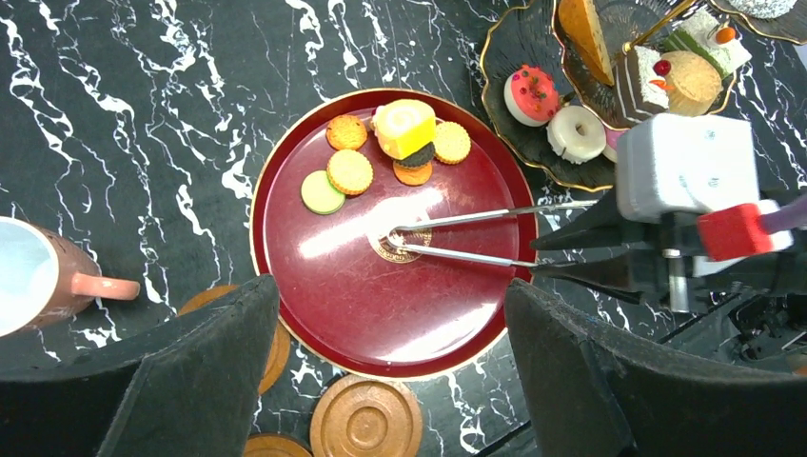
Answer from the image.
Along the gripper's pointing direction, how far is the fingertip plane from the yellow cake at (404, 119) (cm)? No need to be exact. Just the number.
27
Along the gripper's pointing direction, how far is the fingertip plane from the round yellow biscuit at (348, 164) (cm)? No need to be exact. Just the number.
24
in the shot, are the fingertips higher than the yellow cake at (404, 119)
no
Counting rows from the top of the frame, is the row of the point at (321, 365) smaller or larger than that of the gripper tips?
larger
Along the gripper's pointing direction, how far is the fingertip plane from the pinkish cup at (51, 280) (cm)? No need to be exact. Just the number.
7
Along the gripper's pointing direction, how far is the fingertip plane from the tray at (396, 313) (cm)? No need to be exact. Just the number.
13
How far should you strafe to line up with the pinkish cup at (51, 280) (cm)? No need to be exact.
left: 23
